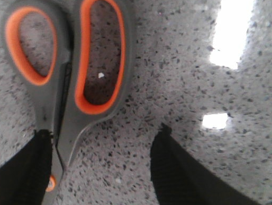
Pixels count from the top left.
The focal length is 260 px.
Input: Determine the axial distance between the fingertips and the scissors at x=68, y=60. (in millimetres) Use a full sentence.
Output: Depth-wise, along the approach, the scissors at x=68, y=60 lies in front of the fingers by 42 millimetres.
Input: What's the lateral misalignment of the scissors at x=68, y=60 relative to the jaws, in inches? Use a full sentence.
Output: The side-to-side move that centers the gripper on the scissors at x=68, y=60 is 0.7 inches left.
